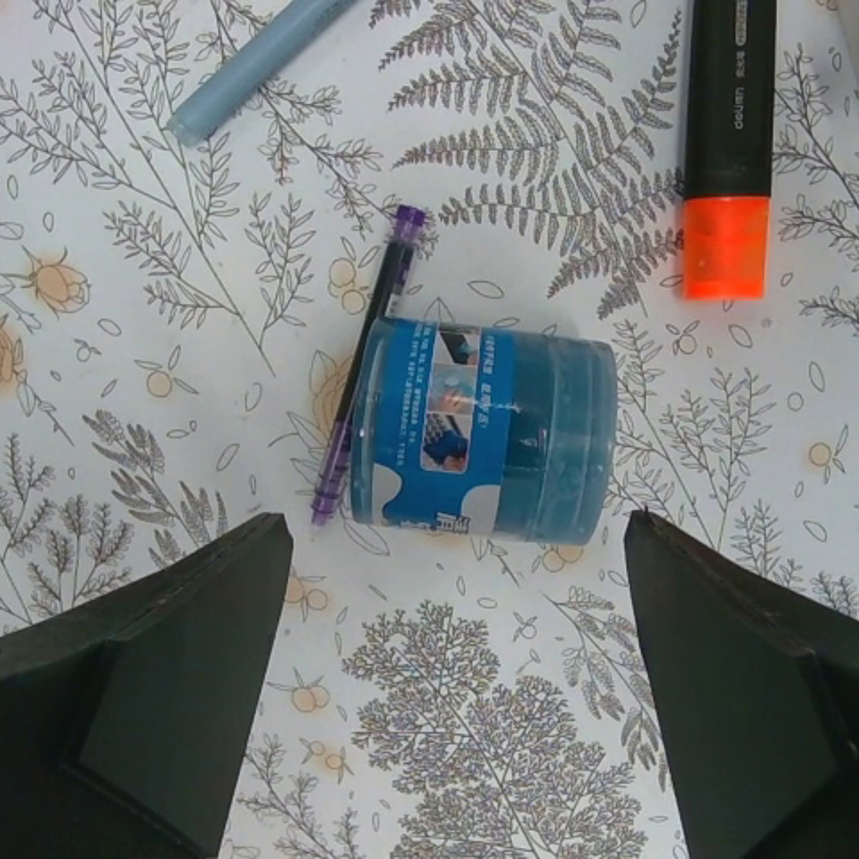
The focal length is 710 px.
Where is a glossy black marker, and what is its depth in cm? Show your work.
Location: (734, 31)
Endpoints: (685, 148), (771, 151)
Apparent size = √((771 - 685)² + (151 - 148)²) = 86 px
Actual size ≈ 2.7 cm
Depth = focal length · actual size / apparent size = 710 · 2.7 / 86 = 22.3 cm
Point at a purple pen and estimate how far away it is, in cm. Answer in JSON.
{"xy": [408, 219], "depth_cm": 23.0}
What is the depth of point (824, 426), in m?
0.252
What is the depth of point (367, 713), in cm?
27.9
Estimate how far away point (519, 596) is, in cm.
26.8
